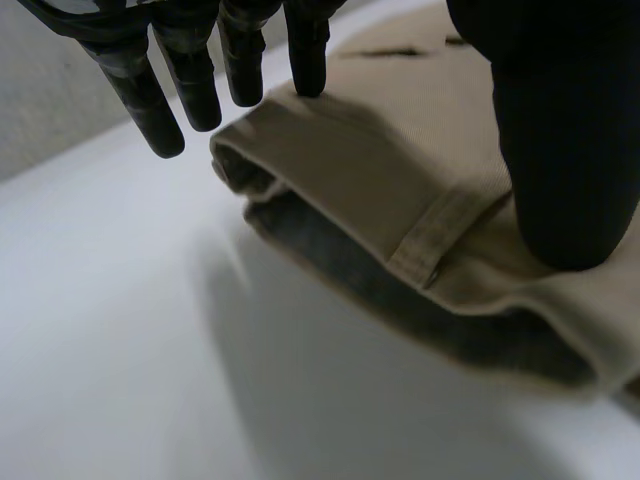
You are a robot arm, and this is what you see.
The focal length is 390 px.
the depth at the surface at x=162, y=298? 334 mm.
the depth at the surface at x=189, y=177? 449 mm.
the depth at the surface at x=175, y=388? 274 mm.
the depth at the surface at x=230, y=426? 246 mm.
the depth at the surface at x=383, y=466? 210 mm.
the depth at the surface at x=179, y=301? 327 mm.
